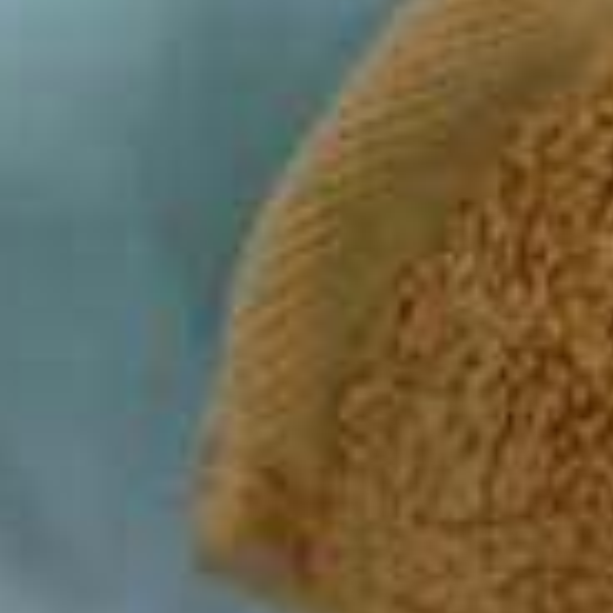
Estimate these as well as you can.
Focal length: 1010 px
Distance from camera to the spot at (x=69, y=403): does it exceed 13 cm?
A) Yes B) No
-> B)
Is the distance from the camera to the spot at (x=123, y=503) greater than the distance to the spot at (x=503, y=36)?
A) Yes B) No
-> A)
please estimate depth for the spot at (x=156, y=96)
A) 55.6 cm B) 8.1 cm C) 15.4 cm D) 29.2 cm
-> B)
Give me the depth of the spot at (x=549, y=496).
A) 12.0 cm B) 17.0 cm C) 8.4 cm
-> C)
